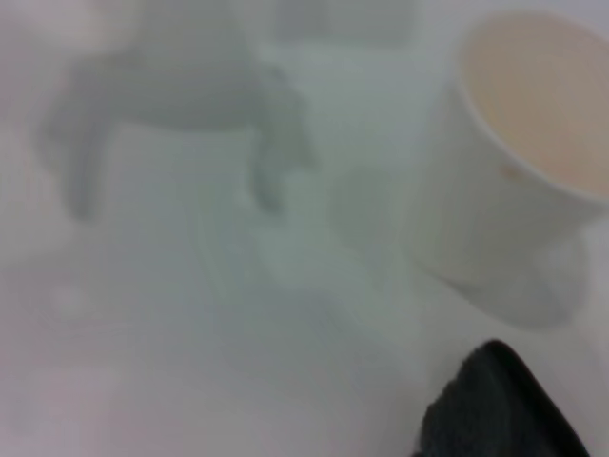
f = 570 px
Between the point at (411,54) and the point at (326,146), the lens is nearest to the point at (326,146).
The camera is separated from the point at (324,391) by 22 cm.
Measured from the camera, the point at (226,382) is 21 cm away.
